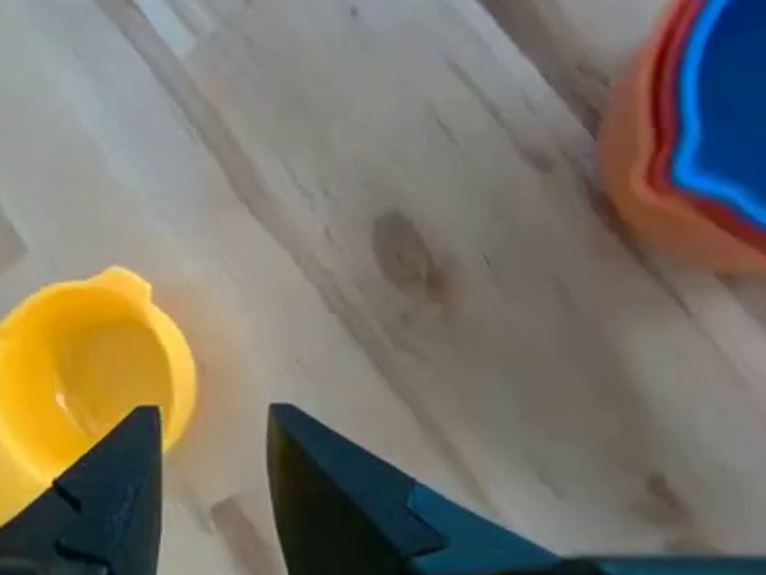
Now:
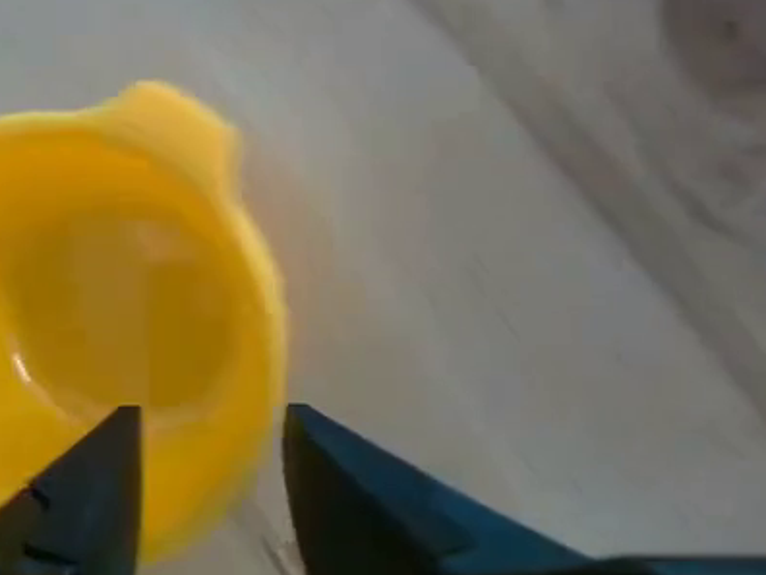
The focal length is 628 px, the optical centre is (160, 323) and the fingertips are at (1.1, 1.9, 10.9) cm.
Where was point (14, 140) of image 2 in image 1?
[60, 294]
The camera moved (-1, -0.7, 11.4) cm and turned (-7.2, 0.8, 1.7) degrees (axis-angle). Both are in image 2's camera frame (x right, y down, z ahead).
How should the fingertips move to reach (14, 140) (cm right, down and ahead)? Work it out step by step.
Same point in image 1: (60, 294)
Lens distortion: small
Without the rotation = (60, 294) rotated by (7.2, -0.8, -1.7) degrees = (48, 217)
Disparity in y = 217 - 140 = 77 px
Pixels from centre = 217 - 323 = -106 px
Depth = (focal length * move down - pixels from centre * move ahead) / disparity = (628 * (-0.7) - (-106) * 11.4) / 77 = (-439.6 - (-1208.4)) / 77 = 768.8 / 77 = 10.0 cm
Right of the camera = (x - centre x) * depth / focal length = (14 - 160) * 10.0 / 628 = -2.3 cm
Down from the camera = (y - centre y) * depth / focal length = (140 - 323) * 10.0 / 628 = -2.9 cm
From the fingertips = (right, down, depth) - fingertips = (-2.3, -2.9, 10.0) - (1.1, 1.9, 10.9) = (-3.4, -4.8, -0.9) cm
Between the fingers? no
